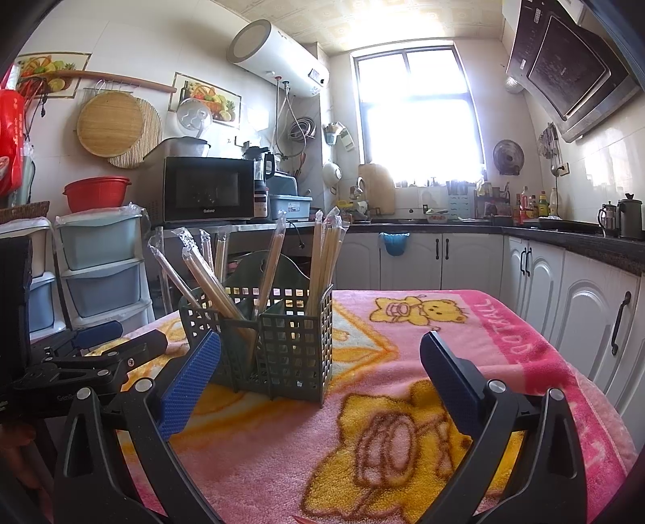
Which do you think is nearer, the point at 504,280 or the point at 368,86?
the point at 504,280

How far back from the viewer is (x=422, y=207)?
190.5 cm

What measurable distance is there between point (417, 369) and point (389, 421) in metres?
0.100

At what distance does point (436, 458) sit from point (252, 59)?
194.6cm

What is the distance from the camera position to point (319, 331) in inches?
8.88

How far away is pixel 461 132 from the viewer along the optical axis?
1.706 meters

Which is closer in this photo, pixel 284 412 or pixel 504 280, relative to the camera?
pixel 284 412

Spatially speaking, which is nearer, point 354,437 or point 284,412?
point 354,437

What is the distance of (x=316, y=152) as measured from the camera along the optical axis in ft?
6.389

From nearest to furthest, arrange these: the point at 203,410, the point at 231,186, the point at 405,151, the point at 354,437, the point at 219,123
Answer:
the point at 354,437 → the point at 203,410 → the point at 231,186 → the point at 219,123 → the point at 405,151

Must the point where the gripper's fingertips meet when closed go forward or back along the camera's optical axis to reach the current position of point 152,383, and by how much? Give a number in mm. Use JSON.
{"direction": "back", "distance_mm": 65}

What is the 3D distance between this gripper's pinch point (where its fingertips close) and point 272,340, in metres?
0.127

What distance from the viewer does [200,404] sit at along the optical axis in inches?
9.05

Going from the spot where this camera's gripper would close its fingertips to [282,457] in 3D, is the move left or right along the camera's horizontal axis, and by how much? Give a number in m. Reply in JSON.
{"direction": "left", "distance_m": 0.033}

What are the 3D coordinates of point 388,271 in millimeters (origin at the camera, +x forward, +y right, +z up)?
(1574, 444, -37)

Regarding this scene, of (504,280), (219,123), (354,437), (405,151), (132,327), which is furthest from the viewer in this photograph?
(405,151)

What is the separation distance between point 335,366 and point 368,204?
189.5 centimetres

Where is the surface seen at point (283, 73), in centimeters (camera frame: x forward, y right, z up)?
(142.4, -27.6, 143.0)

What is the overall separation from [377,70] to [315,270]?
2743 mm

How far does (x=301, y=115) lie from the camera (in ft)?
6.263

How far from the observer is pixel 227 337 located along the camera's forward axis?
25.1 cm

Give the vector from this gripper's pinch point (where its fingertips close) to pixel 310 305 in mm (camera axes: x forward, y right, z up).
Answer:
(142, -12, -8)

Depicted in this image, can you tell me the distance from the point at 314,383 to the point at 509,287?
1.349m

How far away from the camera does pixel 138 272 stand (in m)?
0.704

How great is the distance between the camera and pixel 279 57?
124.6cm

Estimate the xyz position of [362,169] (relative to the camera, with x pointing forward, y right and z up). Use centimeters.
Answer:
(207.6, 37.8, 85.6)

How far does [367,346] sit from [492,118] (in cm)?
224.1
